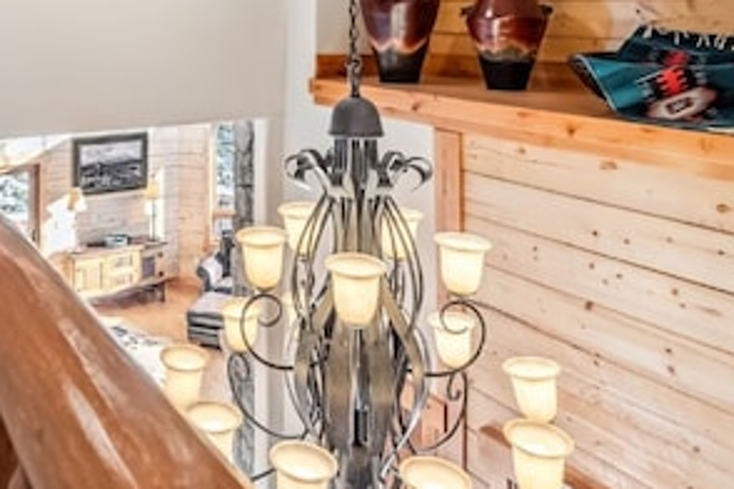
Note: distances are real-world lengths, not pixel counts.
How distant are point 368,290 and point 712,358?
1.60m

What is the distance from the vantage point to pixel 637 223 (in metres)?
3.30

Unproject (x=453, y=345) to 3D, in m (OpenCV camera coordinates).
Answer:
(0.21, 0.26, 2.37)

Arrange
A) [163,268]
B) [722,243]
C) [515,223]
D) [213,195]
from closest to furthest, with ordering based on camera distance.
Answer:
[722,243] < [515,223] < [213,195] < [163,268]

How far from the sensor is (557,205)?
3.57 metres

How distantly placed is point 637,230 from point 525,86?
2.49 ft

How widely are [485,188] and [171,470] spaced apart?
350cm

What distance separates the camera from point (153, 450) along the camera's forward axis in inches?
17.0

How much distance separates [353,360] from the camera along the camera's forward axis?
6.99 feet

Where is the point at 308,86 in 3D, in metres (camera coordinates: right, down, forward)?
(-0.29, -0.77, 4.13)

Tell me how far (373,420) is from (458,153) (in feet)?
6.56

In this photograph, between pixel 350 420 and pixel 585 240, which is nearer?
pixel 350 420

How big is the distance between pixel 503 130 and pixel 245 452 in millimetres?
2849

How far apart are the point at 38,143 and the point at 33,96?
1.95 metres

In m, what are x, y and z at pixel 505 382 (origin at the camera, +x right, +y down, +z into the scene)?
(0.54, 0.56, 3.77)

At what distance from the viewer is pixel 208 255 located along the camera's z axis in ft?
20.6

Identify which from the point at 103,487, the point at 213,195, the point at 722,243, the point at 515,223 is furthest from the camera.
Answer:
the point at 213,195

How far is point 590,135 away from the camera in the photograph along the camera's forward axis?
2.94 m

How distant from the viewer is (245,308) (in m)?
2.29

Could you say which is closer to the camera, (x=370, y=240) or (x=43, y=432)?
(x=43, y=432)

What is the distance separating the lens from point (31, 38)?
3473mm

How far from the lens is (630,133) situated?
283 centimetres

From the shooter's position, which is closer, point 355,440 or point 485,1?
point 355,440
